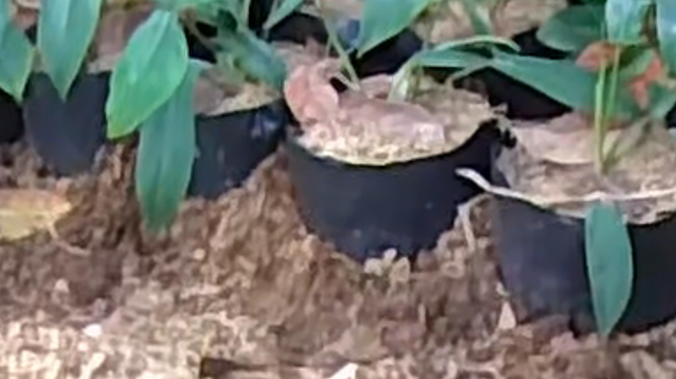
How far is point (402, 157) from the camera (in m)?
0.970
